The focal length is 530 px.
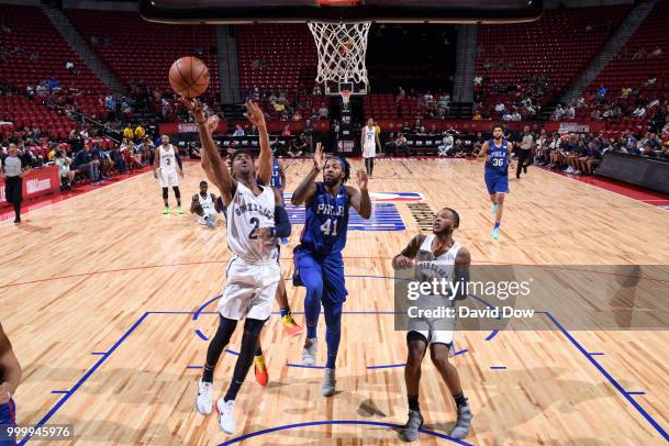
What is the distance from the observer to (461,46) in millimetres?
30163

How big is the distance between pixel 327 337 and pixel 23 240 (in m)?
7.85

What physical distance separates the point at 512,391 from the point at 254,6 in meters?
9.53

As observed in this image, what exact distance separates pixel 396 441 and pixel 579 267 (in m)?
5.28

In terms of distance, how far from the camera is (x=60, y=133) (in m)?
20.6

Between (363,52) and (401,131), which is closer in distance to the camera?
(363,52)

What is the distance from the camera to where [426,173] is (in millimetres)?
18910

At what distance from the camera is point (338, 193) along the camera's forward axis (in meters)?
4.39

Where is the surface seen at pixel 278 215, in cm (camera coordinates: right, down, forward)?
(-41, -5, 393)

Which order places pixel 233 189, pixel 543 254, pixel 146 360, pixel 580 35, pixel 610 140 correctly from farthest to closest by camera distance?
pixel 580 35 → pixel 610 140 → pixel 543 254 → pixel 146 360 → pixel 233 189

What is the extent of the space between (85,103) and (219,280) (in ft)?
65.9

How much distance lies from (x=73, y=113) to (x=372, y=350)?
21839mm

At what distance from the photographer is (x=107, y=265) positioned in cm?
827

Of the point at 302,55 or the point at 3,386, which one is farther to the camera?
the point at 302,55

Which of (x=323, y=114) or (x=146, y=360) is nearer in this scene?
(x=146, y=360)

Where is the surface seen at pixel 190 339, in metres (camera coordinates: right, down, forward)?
(-1.49, 1.21, 5.53)

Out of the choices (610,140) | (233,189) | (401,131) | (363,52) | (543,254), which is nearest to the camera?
(233,189)

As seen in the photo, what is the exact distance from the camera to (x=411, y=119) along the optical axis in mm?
25472

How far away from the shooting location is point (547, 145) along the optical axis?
839 inches

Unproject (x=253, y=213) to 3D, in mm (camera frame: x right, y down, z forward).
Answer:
(-582, -67, 3818)

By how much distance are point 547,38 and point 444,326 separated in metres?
30.7

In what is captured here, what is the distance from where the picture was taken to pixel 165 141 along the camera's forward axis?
36.2 feet

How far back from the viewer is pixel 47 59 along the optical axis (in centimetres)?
2633
